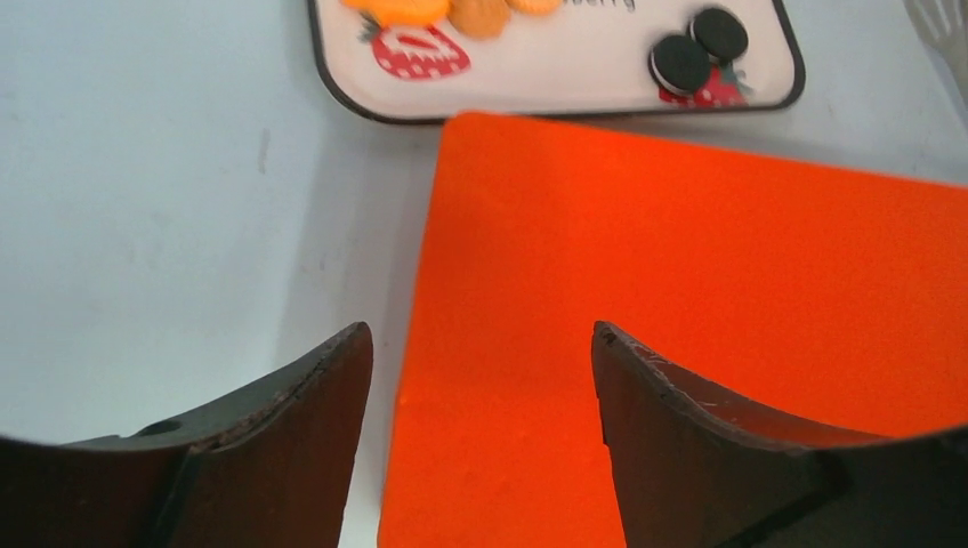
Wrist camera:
Question: Viewing this image upside down (turned, not mirrored), which side of the golden round cookie @ (485,27) is the black cookie @ (680,69) on, right or left? Format: JSON
Answer: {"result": "left"}

Question: Working left-to-right across the frame, which of the golden round cookie @ (485,27) and the black cookie @ (680,69) gets handled last, the golden round cookie @ (485,27) or the black cookie @ (680,69)? Format: JSON
Answer: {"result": "the black cookie"}

